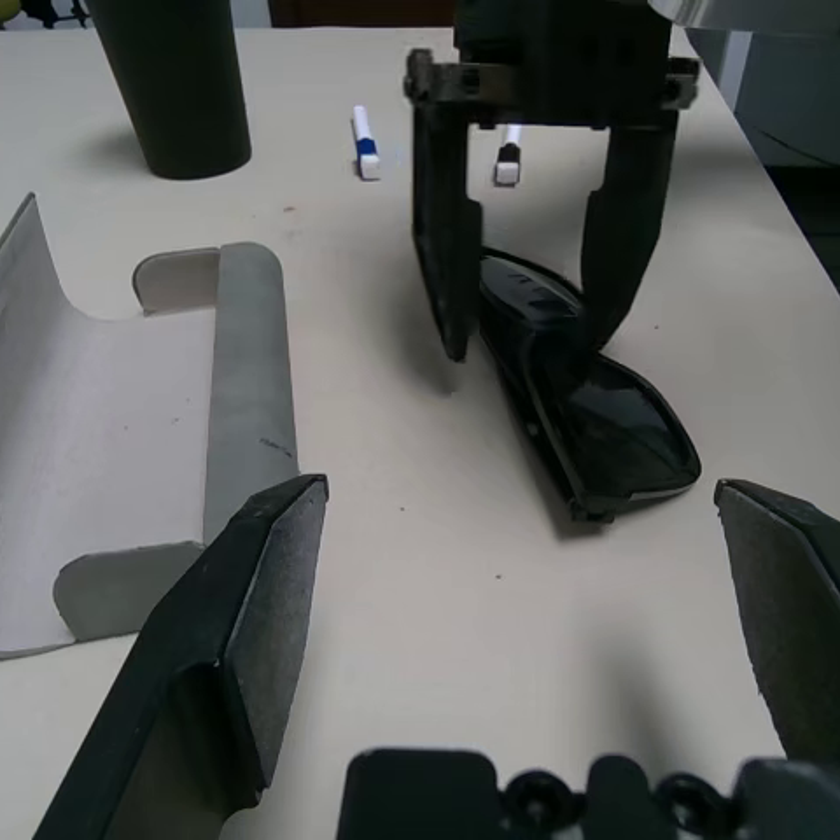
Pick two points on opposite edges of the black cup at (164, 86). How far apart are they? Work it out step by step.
True size ≈ 6.1 cm
Endpoints: (121, 93), (239, 75)
Apparent size = √((239 − 121)² + (93 − 75)²) = 119 px
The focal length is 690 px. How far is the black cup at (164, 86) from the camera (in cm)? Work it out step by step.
Distance from the camera = focal length × true size ÷ apparent size = 690 × 6.1 ÷ 119 = 35.4 cm
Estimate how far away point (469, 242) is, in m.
0.20
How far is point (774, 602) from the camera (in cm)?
9.6
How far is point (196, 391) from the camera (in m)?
0.24
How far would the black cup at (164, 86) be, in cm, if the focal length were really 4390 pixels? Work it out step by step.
Distance from the camera = focal length × true size ÷ apparent size = 4390 × 6.1 ÷ 119 = 225.0 cm
